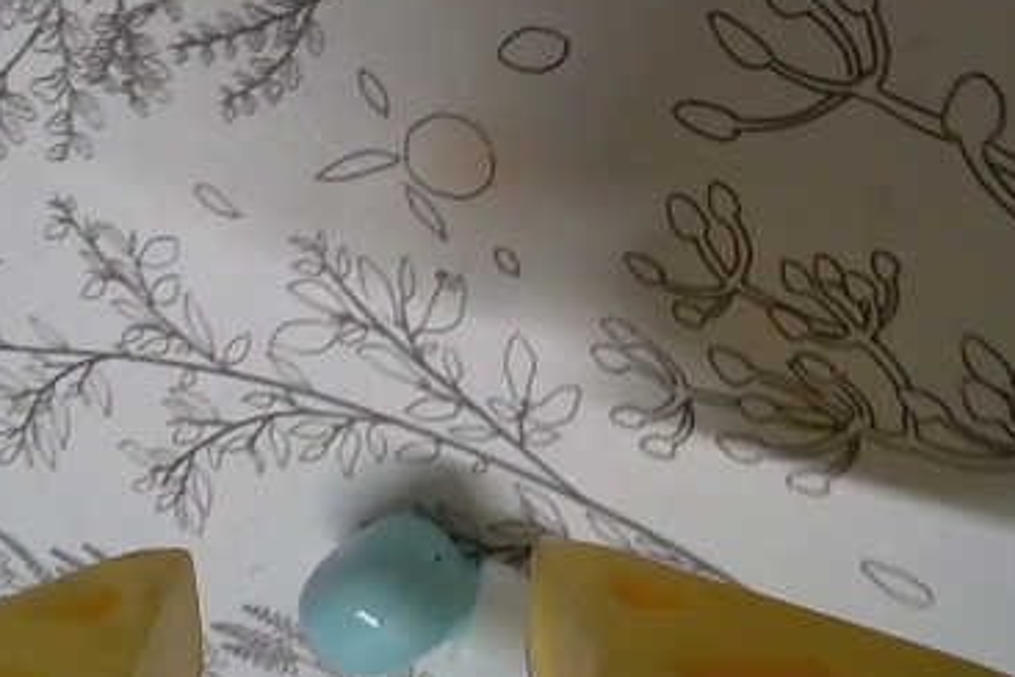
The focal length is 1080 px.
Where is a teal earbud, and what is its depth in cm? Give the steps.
Location: (394, 587)
Endpoints: (325, 656), (449, 542)
Size in pixels = sqrt((449 - 325)^2 + (656 - 542)^2) = 168 px
True size ≈ 1.9 cm
Distance from the camera = focal length * true size / size in pixels = 1080 * 1.9 / 168 = 12.2 cm
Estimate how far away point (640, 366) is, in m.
0.104
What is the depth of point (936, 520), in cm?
9.8
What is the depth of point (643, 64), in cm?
9.2
